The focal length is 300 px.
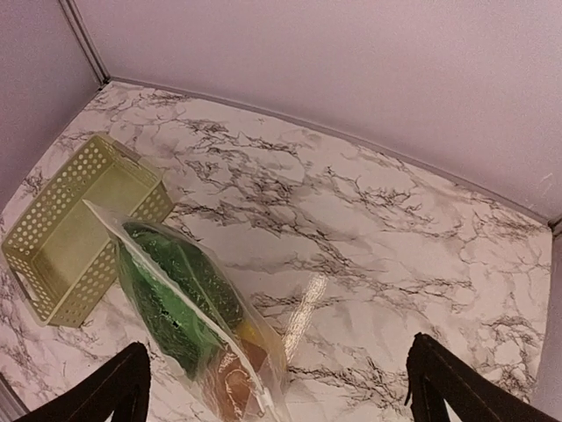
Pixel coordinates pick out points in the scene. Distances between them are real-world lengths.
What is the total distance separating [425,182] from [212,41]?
469 millimetres

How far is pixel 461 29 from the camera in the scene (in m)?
0.293

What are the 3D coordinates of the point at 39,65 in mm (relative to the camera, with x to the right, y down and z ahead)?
(-597, -363, 549)

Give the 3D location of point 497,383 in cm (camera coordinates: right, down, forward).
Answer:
(33.0, 25.8, 31.0)

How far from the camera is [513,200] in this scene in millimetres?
455

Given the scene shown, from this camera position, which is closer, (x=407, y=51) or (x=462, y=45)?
(x=462, y=45)

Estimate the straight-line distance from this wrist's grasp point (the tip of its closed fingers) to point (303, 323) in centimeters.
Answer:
31.3

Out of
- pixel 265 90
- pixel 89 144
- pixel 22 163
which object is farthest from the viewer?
pixel 22 163

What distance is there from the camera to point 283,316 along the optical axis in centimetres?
39.4

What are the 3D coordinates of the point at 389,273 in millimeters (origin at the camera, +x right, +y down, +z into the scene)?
(168, 94, 412)

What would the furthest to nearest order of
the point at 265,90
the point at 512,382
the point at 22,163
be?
the point at 22,163 > the point at 265,90 > the point at 512,382

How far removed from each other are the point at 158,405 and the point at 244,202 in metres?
0.336

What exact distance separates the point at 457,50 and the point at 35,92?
0.904 metres

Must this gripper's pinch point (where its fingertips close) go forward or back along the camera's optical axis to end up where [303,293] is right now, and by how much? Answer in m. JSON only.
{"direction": "forward", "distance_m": 0.314}

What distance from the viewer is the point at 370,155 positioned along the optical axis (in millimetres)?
517

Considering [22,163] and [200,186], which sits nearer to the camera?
[200,186]

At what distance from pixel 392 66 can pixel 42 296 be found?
2.167ft

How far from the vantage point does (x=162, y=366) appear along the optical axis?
36.3cm

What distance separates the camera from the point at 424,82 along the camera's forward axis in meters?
0.390

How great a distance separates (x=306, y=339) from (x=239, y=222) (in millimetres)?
202

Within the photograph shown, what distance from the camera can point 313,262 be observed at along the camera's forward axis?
0.429 metres

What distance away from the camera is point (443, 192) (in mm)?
471

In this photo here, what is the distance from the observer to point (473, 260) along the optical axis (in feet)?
1.337

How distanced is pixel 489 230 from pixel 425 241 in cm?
13.5

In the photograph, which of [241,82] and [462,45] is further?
[241,82]

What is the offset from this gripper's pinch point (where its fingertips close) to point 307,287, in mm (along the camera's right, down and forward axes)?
(46, 59, 318)

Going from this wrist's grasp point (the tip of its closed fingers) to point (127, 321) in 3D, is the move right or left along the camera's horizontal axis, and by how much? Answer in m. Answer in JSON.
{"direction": "left", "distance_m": 0.220}
